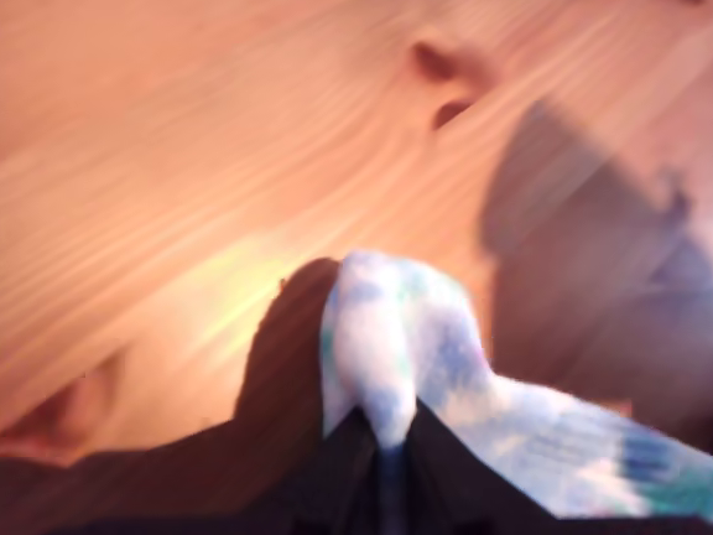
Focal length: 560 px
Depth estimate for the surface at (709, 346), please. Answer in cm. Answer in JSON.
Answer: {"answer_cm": 22.8}
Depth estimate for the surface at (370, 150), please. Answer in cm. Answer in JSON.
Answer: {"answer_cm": 16.5}
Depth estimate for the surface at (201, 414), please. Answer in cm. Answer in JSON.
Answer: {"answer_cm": 13.2}
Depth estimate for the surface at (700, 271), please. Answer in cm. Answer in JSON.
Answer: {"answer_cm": 23.2}
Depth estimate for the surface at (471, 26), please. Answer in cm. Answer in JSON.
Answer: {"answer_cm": 19.0}
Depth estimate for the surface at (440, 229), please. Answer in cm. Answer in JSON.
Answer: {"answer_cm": 17.2}
